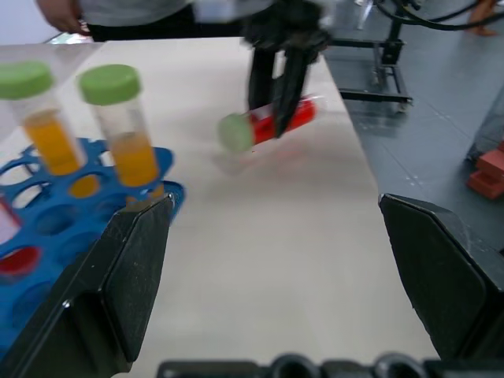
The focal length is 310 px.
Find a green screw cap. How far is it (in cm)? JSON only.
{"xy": [237, 137], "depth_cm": 26.8}
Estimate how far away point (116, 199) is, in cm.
22.0
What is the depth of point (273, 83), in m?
0.283
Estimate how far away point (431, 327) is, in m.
0.074
